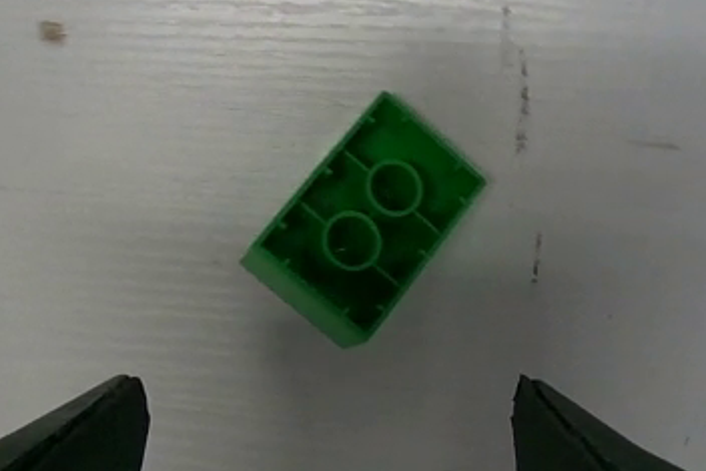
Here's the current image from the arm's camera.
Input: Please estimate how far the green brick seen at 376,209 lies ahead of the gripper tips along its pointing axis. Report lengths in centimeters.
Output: Approx. 4.1 centimeters.
